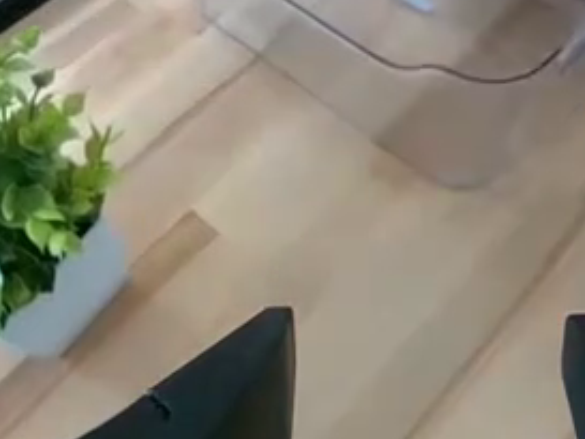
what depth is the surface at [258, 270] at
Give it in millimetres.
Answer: 363 mm
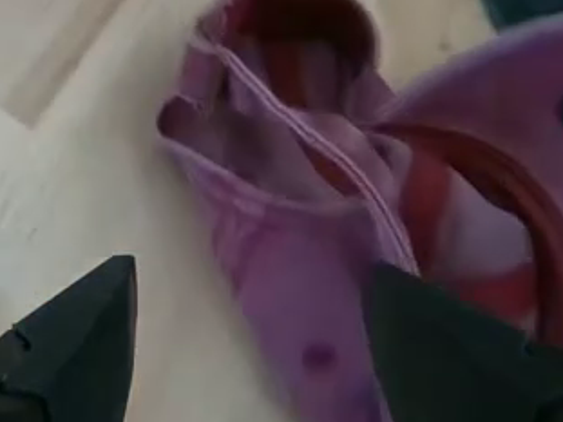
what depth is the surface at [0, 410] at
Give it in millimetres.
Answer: 50 mm
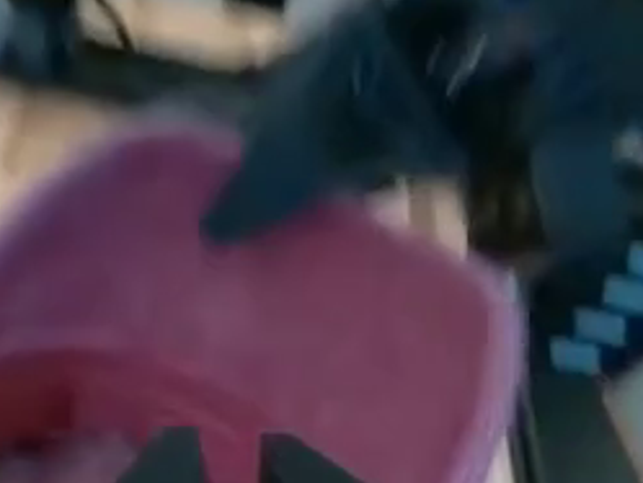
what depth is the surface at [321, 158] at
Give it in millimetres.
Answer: 238 mm
